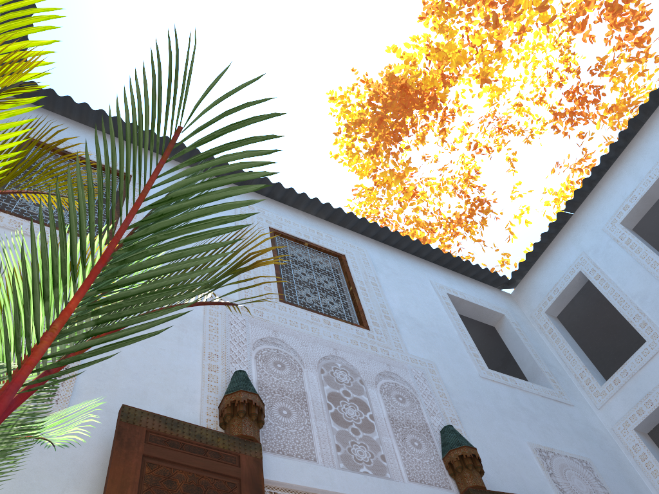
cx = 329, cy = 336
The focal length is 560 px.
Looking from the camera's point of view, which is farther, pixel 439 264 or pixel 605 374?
pixel 605 374

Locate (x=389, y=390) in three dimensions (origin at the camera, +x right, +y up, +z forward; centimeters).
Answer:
(34, -31, 321)

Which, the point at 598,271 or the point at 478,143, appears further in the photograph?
the point at 478,143

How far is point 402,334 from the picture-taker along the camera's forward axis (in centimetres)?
383

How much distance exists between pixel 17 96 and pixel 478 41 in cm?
639

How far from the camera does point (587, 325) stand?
6.01 meters

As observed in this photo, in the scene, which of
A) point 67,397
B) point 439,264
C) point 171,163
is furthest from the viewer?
point 439,264

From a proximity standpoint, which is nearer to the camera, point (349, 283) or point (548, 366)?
point (349, 283)

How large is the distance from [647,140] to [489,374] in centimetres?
245

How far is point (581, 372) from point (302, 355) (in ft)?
8.63

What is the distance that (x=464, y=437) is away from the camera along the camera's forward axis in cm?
300

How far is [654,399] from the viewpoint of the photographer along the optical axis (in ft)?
12.9

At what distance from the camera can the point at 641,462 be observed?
388 centimetres

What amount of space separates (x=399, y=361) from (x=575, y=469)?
50.4 inches

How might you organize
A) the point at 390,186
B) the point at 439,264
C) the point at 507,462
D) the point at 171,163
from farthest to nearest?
the point at 390,186 → the point at 439,264 → the point at 171,163 → the point at 507,462

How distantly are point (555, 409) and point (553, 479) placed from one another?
870mm

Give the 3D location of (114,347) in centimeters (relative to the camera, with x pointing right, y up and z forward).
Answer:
(-32, -2, 84)

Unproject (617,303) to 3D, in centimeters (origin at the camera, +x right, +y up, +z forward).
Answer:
(225, 25, 441)

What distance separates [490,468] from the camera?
309cm

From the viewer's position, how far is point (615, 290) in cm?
446

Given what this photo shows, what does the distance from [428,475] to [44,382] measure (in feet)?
7.42

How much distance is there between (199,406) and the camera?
2.43m

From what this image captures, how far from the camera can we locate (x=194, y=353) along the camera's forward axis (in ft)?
8.79
